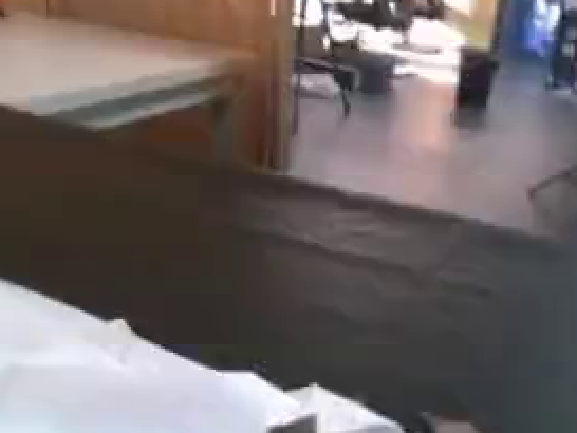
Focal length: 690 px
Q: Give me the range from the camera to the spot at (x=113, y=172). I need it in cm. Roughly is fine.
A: 58cm
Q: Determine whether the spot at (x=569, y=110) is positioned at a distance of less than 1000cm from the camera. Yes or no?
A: Yes
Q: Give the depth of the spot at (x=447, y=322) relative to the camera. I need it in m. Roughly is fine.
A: 0.38m
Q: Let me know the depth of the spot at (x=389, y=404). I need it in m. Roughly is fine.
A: 0.31m
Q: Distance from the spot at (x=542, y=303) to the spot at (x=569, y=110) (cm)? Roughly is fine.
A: 535cm
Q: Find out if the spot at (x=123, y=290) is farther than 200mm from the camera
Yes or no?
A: Yes
